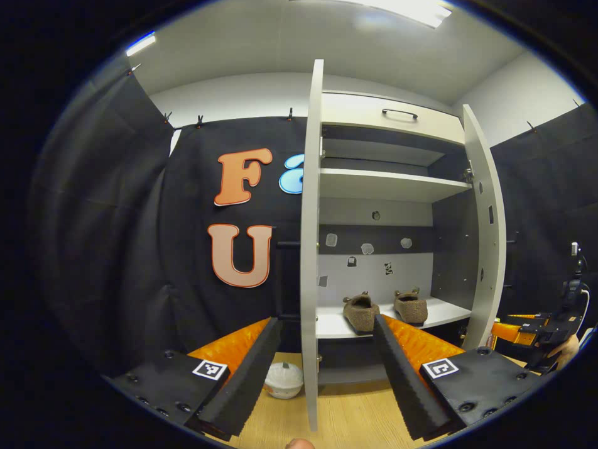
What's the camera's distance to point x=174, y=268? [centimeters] Approximately 82.4 centimeters.
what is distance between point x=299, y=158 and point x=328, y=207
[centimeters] Approximately 34.9 centimeters.
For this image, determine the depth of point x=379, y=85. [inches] Approximately 55.5 inches.
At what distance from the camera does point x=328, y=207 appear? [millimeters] Approximately 757 millimeters.
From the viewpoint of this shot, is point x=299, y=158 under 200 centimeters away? Yes.
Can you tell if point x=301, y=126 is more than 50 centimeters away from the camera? Yes.
